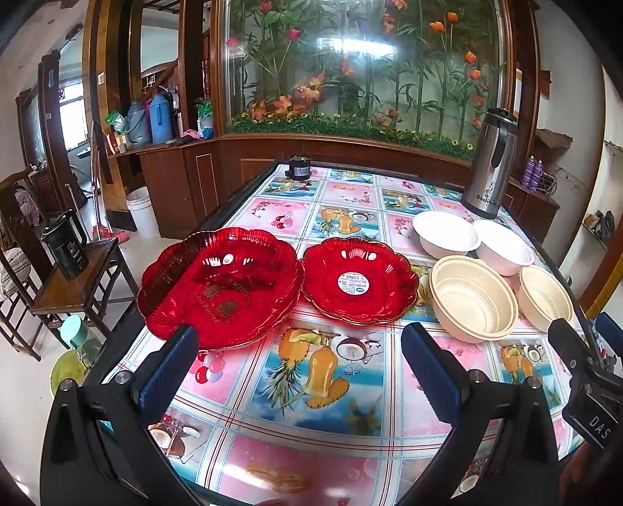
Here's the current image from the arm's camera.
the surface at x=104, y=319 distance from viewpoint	1.01 m.
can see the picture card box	0.
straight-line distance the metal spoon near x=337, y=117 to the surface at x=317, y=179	Not in frame.
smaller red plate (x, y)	x=360, y=280
